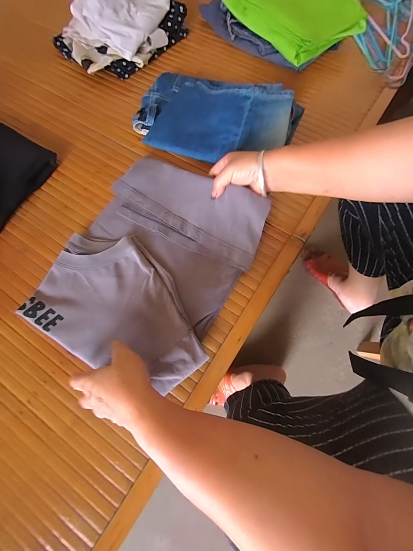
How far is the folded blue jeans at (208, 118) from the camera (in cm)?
47.7
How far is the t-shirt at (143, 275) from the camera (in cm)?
37.7
